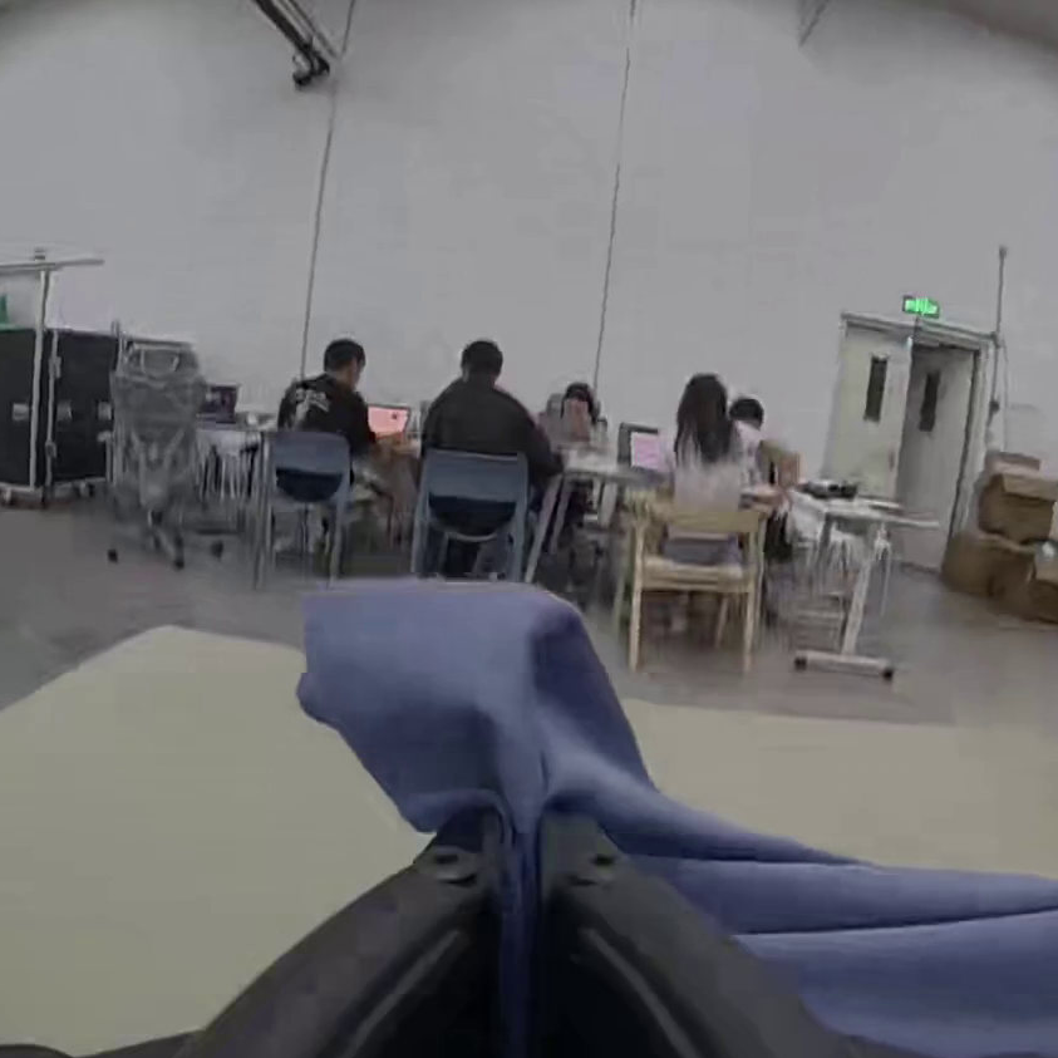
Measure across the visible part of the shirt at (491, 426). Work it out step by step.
Actual size ~ 55.1 cm
Edges: (429, 408), (547, 442)
Apparent size = sqrt((547 - 429)**2 + (442 - 408)**2) = 123 px
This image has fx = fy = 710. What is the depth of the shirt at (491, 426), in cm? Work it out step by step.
Depth = focal length * actual size / apparent size = 710 * 55.1 / 123 = 318.1 cm
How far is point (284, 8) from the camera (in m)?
4.48
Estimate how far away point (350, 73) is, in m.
5.63
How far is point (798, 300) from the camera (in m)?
5.64
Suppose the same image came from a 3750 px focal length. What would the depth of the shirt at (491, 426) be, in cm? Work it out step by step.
Depth = focal length * actual size / apparent size = 3750 * 55.1 / 123 = 1679.9 cm
